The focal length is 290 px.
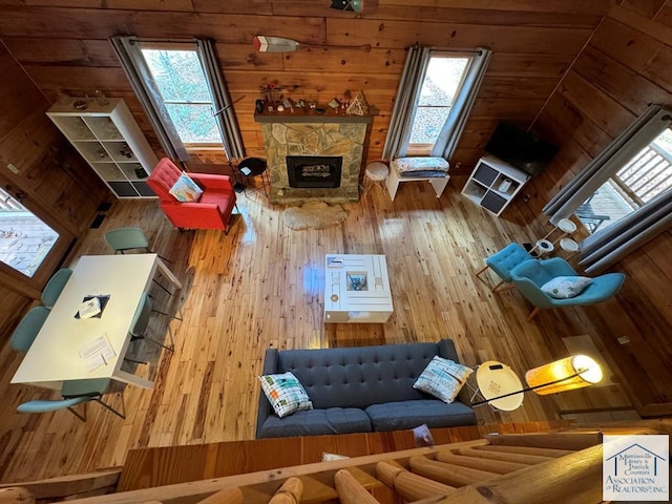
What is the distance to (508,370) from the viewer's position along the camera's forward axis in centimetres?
249

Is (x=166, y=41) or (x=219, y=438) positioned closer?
(x=219, y=438)

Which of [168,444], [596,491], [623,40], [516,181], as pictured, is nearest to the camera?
[596,491]

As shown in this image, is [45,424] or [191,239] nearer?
[45,424]

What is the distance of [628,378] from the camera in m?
2.91

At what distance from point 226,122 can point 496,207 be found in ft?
12.9

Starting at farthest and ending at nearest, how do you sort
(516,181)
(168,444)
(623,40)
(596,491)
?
(516,181) → (623,40) → (168,444) → (596,491)

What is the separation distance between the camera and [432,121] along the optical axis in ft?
13.8

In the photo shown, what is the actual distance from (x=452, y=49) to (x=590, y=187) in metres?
2.20

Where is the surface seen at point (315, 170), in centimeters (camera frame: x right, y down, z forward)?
(-30, -117, 414)

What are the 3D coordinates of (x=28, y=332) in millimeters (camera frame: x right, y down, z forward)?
(-2465, 645, 2307)

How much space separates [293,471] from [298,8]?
3.68 metres

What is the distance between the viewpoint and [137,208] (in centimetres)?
409

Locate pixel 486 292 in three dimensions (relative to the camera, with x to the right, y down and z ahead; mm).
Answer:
(1846, 495, 3521)

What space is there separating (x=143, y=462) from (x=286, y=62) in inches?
146

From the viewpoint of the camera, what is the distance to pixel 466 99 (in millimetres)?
3639

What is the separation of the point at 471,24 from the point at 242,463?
4.34 metres

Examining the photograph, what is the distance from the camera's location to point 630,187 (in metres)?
3.14

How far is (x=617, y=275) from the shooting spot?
267cm

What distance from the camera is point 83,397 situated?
2.15 m

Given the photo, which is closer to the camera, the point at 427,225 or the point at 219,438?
the point at 219,438

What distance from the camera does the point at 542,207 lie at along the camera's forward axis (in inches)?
158

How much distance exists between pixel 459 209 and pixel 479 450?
146 inches
